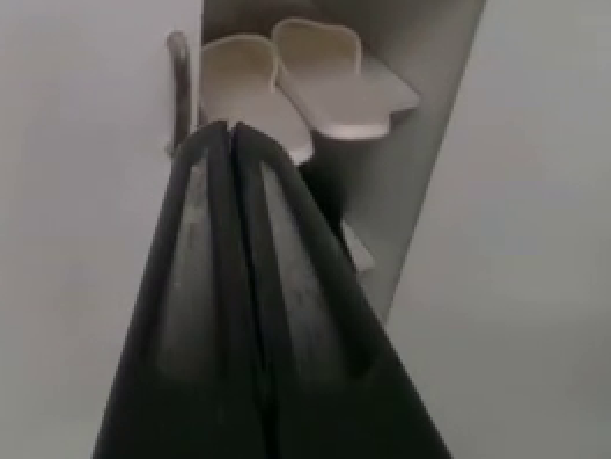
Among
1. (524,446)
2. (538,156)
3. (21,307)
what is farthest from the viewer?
(524,446)

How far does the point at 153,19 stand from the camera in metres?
0.450

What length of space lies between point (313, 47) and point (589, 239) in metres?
0.300

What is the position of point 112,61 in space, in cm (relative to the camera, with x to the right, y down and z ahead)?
(-12.0, -10.4, 45.5)

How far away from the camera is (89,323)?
60.8 centimetres

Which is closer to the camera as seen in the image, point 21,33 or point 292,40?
point 21,33

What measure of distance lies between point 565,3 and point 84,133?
1.219 ft

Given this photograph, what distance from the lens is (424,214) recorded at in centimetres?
75.6

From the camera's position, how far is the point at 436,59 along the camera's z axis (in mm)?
711

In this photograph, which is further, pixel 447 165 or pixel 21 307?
pixel 447 165

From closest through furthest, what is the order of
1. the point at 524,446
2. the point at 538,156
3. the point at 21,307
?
1. the point at 21,307
2. the point at 538,156
3. the point at 524,446

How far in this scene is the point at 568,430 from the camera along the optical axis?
0.888 m

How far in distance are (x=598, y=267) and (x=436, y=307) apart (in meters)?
0.162

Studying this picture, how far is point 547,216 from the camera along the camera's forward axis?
726 mm

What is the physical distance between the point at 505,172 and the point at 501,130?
45mm

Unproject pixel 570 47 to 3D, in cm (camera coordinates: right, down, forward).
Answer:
(19.9, -14.1, 62.0)

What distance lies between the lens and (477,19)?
0.640m

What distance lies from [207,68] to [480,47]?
0.745ft

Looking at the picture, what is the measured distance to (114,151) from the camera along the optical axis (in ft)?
1.649

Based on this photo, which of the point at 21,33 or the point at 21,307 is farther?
the point at 21,307

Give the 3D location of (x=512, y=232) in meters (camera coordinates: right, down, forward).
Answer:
(0.186, 0.002, 0.748)

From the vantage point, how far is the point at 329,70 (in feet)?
2.359

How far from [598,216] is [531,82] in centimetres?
14.4
